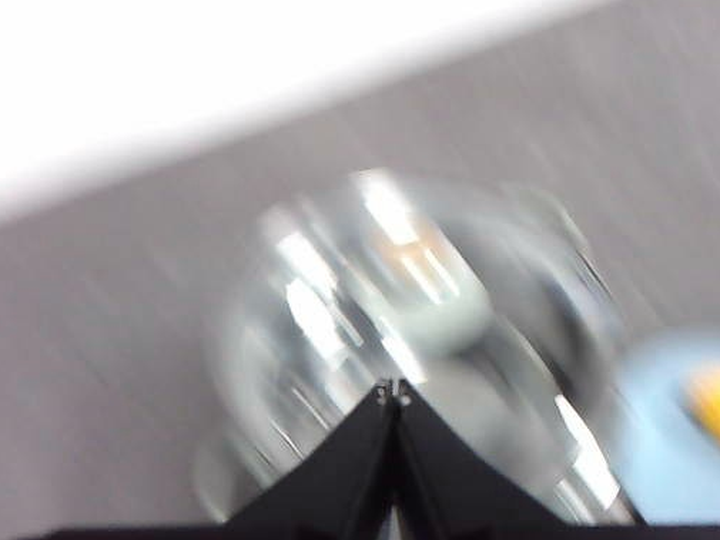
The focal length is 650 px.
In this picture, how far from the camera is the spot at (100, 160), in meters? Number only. 0.788
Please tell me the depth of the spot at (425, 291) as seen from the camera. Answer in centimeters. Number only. 35.3
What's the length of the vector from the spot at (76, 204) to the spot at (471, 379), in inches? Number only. 20.2
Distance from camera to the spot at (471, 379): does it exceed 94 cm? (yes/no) No.
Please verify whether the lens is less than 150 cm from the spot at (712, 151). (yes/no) Yes.
